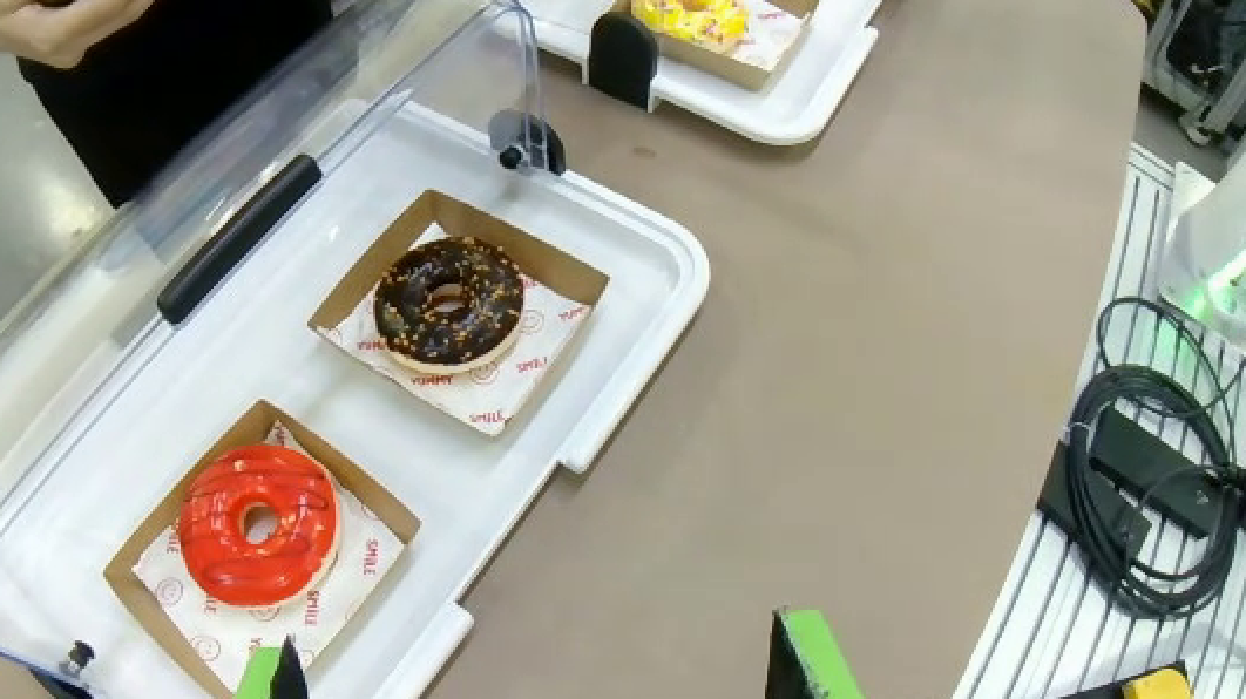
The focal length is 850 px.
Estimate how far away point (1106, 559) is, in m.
0.571
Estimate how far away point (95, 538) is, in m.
0.481
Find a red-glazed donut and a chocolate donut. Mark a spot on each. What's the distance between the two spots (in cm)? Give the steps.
Red-glazed donut: at (245, 573), depth ≈ 43.8 cm
Chocolate donut: at (449, 303), depth ≈ 51.7 cm
Difference across the image ≈ 18.6 cm
Depth difference = 51.7 - 43.8 = 7.9 cm
Distance = √(difference across the image² + depth difference²) = √(18.6² + 7.9²) = 20.2 cm
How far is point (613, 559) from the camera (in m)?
0.471
